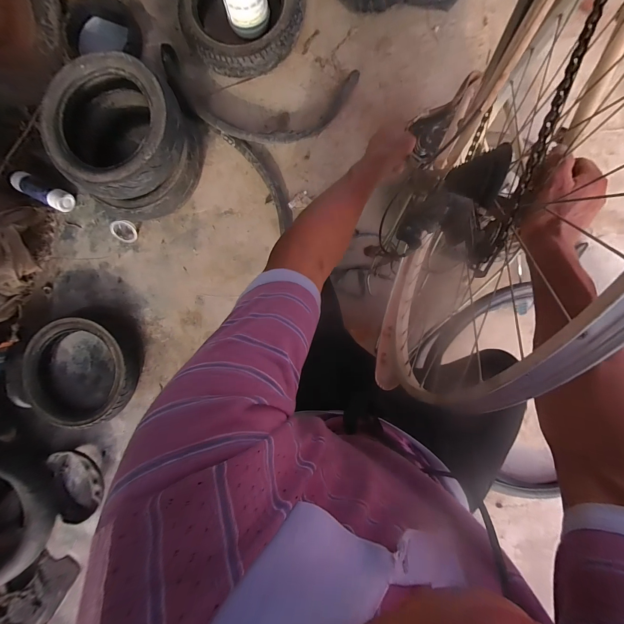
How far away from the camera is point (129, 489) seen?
0.521 feet

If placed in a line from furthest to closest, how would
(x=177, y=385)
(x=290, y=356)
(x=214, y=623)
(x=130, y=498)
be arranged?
1. (x=290, y=356)
2. (x=177, y=385)
3. (x=130, y=498)
4. (x=214, y=623)

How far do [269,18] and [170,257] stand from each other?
0.813m

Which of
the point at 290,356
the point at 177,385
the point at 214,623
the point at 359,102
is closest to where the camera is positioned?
the point at 214,623

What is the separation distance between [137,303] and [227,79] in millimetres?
786

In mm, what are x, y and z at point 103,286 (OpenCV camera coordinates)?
(-713, -87, 965)

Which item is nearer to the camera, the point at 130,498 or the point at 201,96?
the point at 130,498

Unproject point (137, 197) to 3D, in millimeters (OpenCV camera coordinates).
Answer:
(-510, -336, 825)

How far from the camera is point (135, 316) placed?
36.62 inches

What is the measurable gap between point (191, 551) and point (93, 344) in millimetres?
1012

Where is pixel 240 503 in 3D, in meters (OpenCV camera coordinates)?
(-0.040, 0.107, 0.158)

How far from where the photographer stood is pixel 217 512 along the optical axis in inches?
5.91

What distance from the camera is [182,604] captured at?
0.129 meters

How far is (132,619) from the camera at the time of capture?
0.125m

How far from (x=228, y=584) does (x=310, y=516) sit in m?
0.054

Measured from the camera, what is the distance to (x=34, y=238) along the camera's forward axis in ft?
3.043

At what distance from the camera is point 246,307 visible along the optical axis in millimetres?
280

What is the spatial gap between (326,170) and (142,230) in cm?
62.4

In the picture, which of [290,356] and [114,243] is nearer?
[290,356]

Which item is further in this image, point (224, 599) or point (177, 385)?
point (177, 385)

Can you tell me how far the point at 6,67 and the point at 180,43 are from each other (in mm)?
501

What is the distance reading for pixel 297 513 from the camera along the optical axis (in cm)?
17.1

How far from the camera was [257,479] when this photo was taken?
170mm
